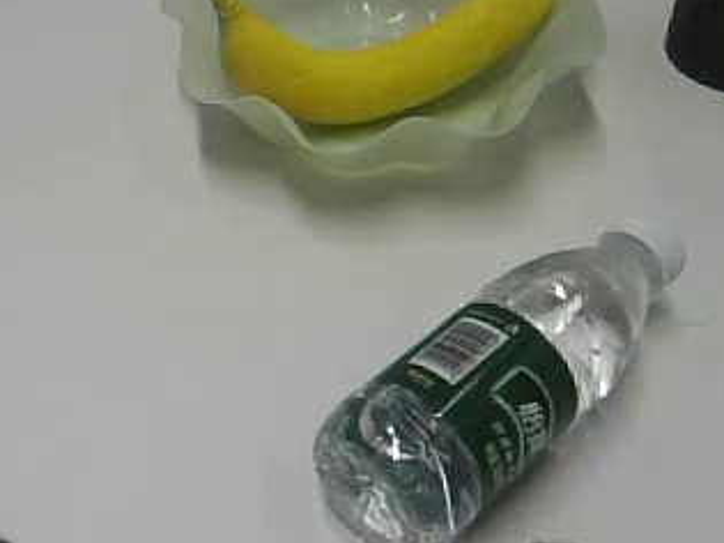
### Looking at this photo, what's the depth of the spot at pixel column 320, row 477?
1: 21 cm
2: 40 cm
2: 40 cm

### Looking at this photo, what's the depth of the spot at pixel column 194, row 1?
1: 56 cm
2: 125 cm
3: 38 cm
4: 84 cm
1: 56 cm

### Looking at this photo, what's the depth of the bottle at column 493, row 399?
1: 13 cm
2: 38 cm
3: 22 cm
2: 38 cm

### Looking at this photo, what's the depth of the spot at pixel column 178, row 286?
1: 94 cm
2: 49 cm
2: 49 cm

### Looking at this photo, what's the depth of the spot at pixel column 421, row 380?
1: 38 cm
2: 13 cm
3: 23 cm
1: 38 cm

### Looking at this photo, what's the depth of the spot at pixel column 42, row 176?
1: 85 cm
2: 54 cm
2: 54 cm

### What depth would a depth sensor at the camera report for the spot at pixel column 166, row 502?
1: 111 cm
2: 67 cm
3: 25 cm
4: 41 cm
4: 41 cm

